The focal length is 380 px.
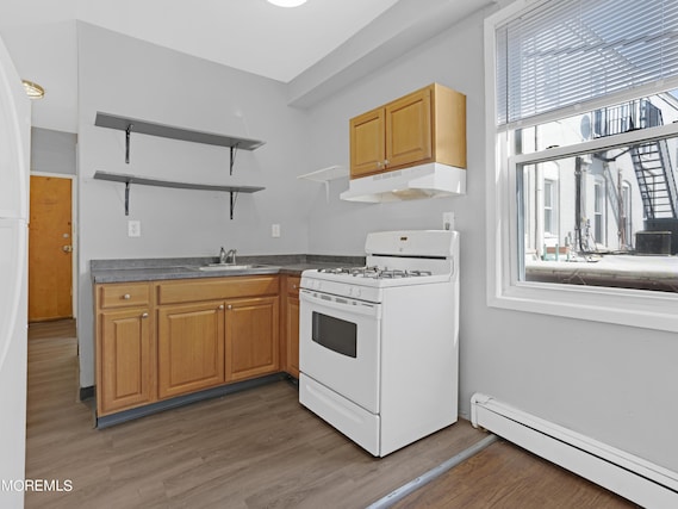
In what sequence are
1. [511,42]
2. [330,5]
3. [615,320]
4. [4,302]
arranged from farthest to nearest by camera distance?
[330,5]
[511,42]
[615,320]
[4,302]

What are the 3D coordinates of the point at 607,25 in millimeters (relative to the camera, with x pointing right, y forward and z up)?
(1201, 1707, 1025)

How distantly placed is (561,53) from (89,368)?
335cm

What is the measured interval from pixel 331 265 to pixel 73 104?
323 centimetres

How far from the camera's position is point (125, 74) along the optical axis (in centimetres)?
268

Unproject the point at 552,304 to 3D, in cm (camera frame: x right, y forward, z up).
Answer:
(103, 184, -24)

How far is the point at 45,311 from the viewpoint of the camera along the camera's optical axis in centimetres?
492

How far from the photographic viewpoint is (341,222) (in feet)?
10.6

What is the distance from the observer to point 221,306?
8.16ft

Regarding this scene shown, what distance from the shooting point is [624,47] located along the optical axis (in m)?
1.64

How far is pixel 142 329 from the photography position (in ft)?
7.24

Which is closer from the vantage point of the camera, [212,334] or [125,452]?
[125,452]

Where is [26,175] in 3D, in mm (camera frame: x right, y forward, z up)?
(-956, 1146, 241)

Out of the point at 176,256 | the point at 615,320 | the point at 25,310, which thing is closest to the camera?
the point at 25,310

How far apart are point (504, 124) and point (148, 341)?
2369 mm

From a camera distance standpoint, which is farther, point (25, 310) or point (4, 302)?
point (25, 310)

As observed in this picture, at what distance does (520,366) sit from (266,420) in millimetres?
1447

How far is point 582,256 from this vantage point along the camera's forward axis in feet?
6.20

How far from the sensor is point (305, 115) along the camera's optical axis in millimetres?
3641

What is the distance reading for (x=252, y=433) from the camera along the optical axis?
2.07 metres

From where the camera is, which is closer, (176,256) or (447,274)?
(447,274)

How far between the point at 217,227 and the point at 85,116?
1.16 meters

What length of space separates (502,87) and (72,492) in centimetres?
280
